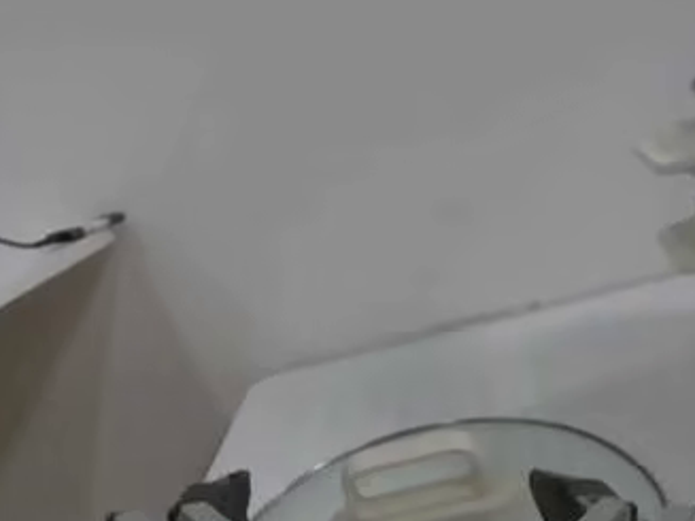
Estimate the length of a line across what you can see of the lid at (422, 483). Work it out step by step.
Physical span ≈ 26.0 cm
Edge pixels: (291, 485), (655, 480)
Span in pixels = √((655 − 291)² + (485 − 480)²) = 364 px
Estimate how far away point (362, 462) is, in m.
0.44
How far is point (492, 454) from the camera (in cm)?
51.1
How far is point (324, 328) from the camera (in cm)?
78.1
